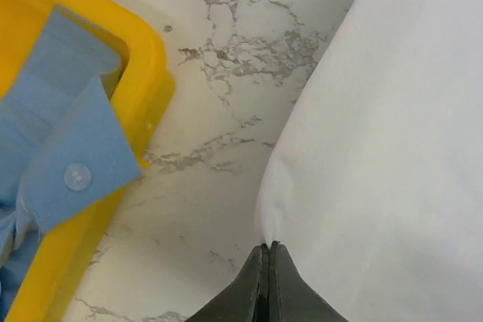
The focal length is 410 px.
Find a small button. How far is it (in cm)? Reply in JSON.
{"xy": [78, 175], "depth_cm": 17.3}
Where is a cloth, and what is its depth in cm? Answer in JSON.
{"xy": [432, 191], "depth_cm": 20.9}
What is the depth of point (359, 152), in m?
0.204
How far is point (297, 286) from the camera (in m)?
0.100
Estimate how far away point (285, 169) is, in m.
0.195
